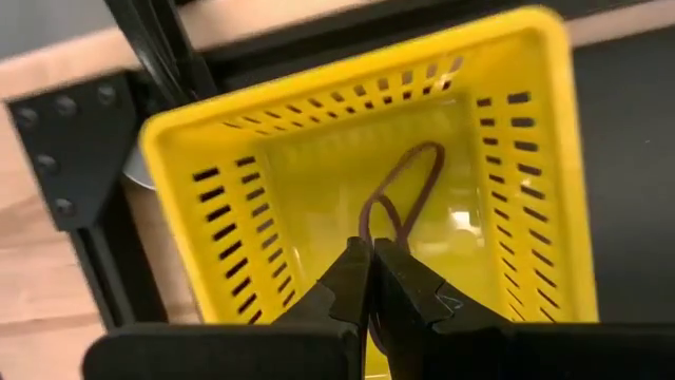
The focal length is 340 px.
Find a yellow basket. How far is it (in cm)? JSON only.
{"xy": [272, 156], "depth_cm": 14.3}
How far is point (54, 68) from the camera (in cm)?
15.7
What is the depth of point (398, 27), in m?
0.124
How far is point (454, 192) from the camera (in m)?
0.137
